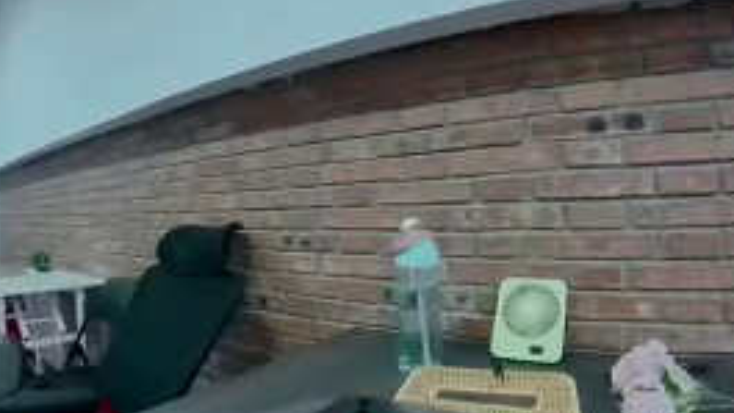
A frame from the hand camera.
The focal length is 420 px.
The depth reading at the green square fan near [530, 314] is 768 millimetres.
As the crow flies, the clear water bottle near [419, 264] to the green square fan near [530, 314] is 256 millimetres.
